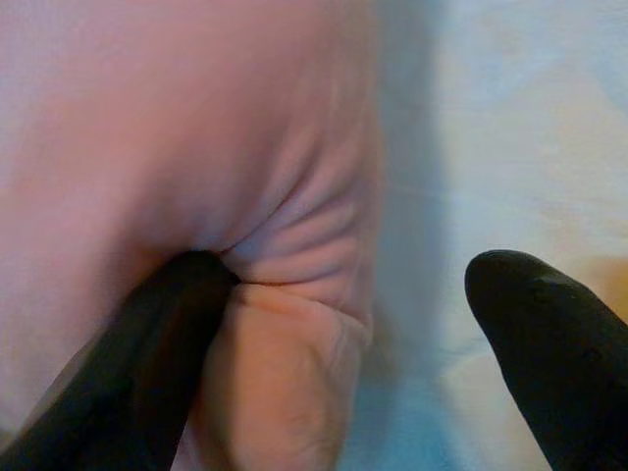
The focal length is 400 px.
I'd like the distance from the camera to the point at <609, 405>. roughly 6.0 centimeters
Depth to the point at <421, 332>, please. roughly 17.4 centimeters
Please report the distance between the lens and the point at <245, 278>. roughly 9.8 centimeters
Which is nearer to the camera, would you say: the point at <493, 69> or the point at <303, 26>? the point at <303, 26>
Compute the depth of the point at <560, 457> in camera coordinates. roughly 7.1 centimeters
